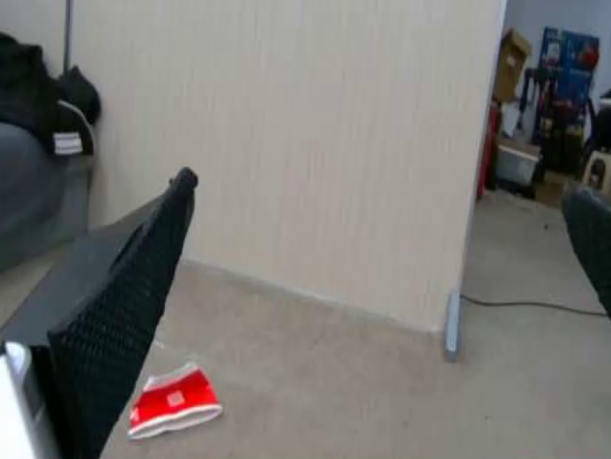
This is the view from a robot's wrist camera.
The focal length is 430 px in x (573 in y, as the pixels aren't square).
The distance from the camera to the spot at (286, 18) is 1236 millimetres.
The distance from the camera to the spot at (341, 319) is 1260 millimetres.
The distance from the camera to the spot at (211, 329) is 1109 millimetres.
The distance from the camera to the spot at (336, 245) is 1311 millimetres.
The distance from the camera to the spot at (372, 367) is 1066 millimetres.
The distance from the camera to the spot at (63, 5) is 1393 millimetres.
